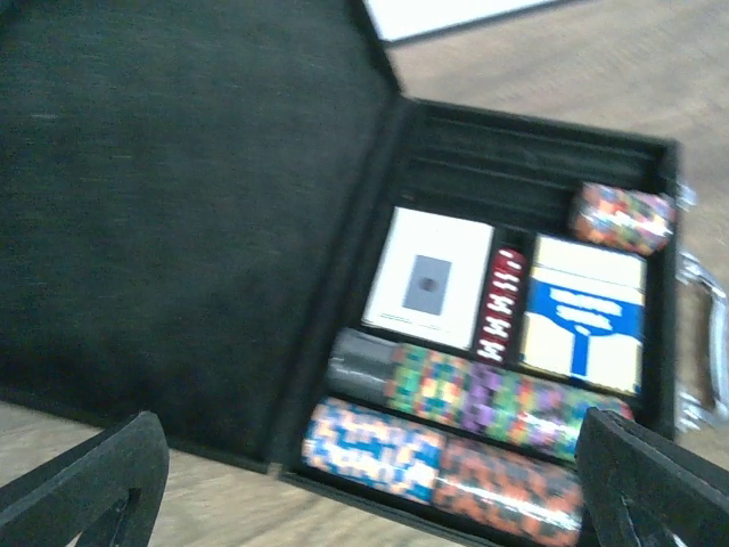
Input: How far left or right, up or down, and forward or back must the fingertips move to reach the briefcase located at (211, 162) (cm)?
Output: 7.3 left, 3.4 up, 13.5 forward
